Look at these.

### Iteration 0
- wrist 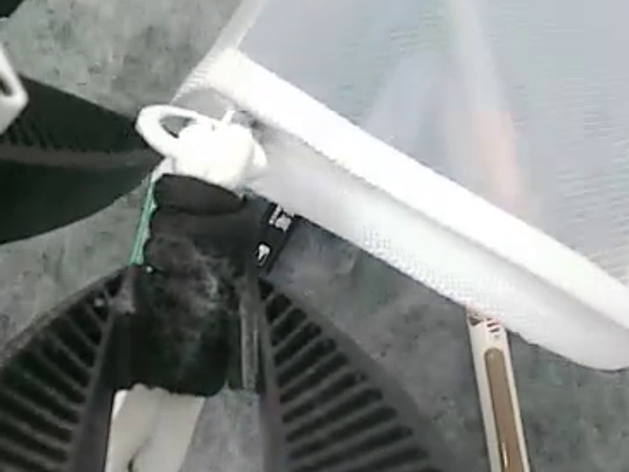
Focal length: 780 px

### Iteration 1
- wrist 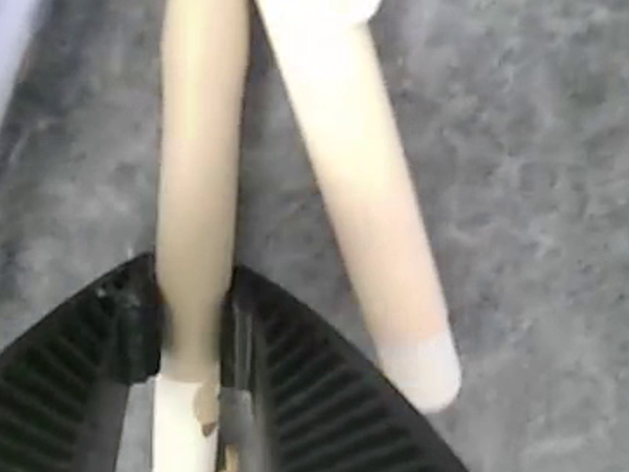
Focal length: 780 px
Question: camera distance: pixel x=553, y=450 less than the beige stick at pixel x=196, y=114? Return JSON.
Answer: {"result": false}

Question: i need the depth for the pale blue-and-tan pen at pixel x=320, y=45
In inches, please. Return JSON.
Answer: {"result_in": 3.7}

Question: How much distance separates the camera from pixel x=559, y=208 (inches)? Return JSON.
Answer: {"result_in": 4.6}

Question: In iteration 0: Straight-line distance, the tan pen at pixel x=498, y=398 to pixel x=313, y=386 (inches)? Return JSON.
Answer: {"result_in": 5.9}

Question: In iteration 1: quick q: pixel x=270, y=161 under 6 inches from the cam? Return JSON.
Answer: {"result": true}

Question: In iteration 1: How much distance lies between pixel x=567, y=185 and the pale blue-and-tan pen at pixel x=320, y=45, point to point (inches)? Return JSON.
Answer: {"result_in": 1.8}

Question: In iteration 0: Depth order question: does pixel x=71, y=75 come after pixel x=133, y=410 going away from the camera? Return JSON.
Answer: {"result": true}

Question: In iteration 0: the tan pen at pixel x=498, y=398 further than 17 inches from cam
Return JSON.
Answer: {"result": false}

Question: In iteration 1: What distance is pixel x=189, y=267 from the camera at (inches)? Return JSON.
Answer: {"result_in": 4.2}

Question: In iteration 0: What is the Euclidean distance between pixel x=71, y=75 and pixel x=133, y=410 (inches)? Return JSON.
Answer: {"result_in": 5.8}

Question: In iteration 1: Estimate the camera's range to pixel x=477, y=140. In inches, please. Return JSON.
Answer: {"result_in": 4.4}

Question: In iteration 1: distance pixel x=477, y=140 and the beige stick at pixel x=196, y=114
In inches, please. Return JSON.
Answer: {"result_in": 1.6}

